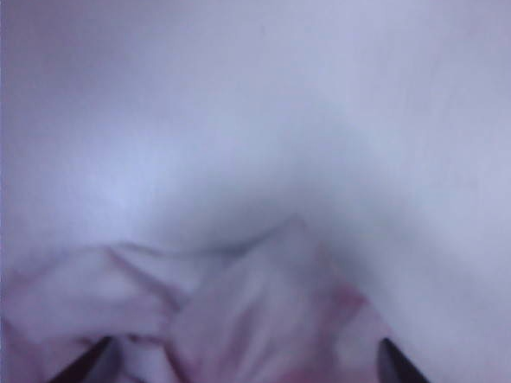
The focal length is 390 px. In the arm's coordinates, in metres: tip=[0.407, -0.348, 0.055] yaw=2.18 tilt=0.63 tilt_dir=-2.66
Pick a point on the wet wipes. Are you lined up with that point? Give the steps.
Wet wipes: at (233, 319)
Spot straight below the gripper: (245, 324)
Error right in the image ≈ -0.003 m
Error up in the image ≈ 0.001 m
Image right, in the arm's axes = (cos(yaw), sin(yaw)) = (cos(2.18), sin(2.18)) = (-0.572, 0.820)
Image up, in the arm's axes = (-sin(yaw), cos(yaw)) = (-0.820, -0.572)
Move = error right * image right + error up * image up = -0.003 * (-0.572, 0.820) + 0.001 * (-0.820, -0.572) = (0.001, -0.003) m
New position = tip + move = (0.407, -0.348) + (0.001, -0.003) = (0.408, -0.351) m
Distance to move = sqrt(0.001^2 + (-0.003)^2) = 0.003 m
Lined up (within 0.02 m)? 0.003 < 0.02, so yes
